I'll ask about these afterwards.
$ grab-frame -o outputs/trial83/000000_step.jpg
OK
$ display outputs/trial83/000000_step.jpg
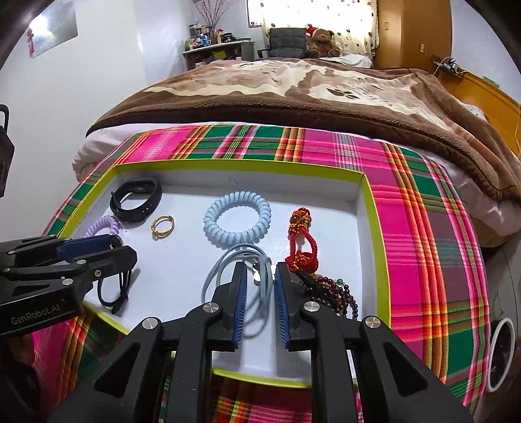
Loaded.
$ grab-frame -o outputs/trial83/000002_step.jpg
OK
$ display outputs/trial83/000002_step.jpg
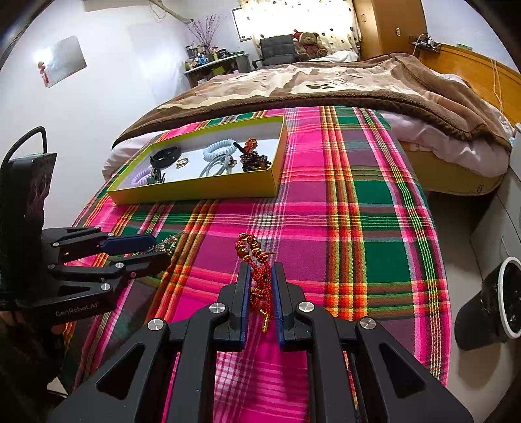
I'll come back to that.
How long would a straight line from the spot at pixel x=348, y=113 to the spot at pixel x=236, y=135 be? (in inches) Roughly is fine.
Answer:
8 in
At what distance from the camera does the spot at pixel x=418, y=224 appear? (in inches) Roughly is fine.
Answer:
5 in
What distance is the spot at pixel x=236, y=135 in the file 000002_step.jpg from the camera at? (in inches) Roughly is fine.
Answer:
12 in
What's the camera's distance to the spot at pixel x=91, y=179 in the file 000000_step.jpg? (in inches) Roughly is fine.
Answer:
10 in
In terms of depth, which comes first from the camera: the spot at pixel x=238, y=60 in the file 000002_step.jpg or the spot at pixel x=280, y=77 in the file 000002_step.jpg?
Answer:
the spot at pixel x=280, y=77 in the file 000002_step.jpg
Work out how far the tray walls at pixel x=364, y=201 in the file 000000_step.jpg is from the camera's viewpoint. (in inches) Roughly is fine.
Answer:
5 in
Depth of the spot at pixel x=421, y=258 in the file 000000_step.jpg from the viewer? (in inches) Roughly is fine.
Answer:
5 in
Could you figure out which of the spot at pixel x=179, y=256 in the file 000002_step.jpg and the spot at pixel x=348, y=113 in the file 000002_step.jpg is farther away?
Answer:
the spot at pixel x=348, y=113 in the file 000002_step.jpg
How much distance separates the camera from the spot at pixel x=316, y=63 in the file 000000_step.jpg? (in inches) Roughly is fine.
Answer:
44 in
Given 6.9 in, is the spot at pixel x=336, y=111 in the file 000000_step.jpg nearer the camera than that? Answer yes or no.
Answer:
no
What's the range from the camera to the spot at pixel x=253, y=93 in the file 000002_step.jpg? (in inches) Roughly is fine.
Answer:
30 in
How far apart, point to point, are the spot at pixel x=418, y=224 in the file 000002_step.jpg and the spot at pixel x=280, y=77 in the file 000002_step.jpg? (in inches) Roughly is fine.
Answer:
47 in
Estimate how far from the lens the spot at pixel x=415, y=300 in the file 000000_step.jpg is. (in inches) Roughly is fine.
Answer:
4 in
